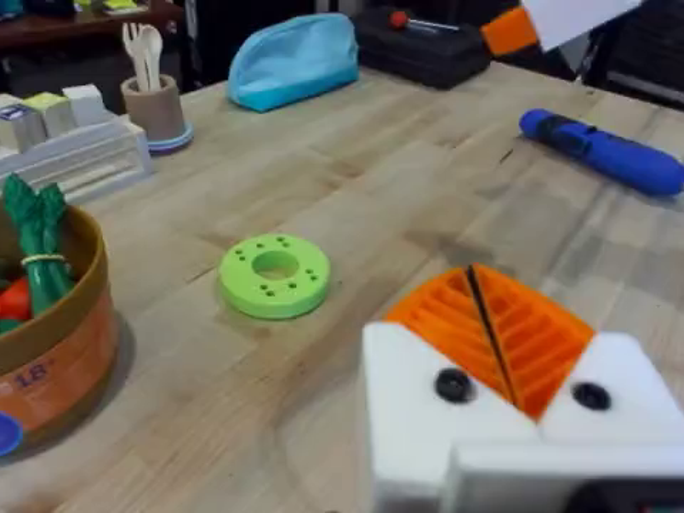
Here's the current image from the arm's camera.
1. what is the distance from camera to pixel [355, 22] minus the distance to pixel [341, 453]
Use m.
0.537
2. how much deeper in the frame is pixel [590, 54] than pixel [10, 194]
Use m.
1.399
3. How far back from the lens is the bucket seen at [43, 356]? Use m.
0.262
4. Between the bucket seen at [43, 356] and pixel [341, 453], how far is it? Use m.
0.173
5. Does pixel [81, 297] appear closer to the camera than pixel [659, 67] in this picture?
Yep
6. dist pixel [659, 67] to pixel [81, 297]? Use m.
1.766
